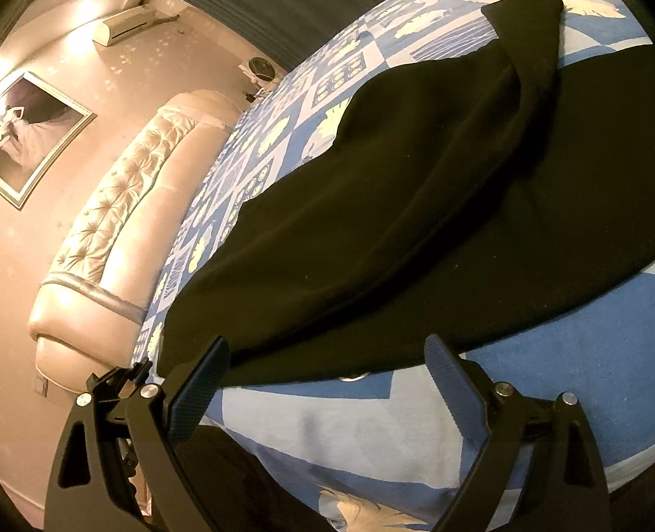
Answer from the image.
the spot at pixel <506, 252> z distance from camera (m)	0.100
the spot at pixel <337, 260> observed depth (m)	0.173
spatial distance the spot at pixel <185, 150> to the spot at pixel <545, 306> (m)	1.631
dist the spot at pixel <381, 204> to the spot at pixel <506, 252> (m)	0.087
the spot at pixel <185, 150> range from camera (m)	1.246
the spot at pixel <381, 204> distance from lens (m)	0.165
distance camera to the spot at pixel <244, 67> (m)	1.969
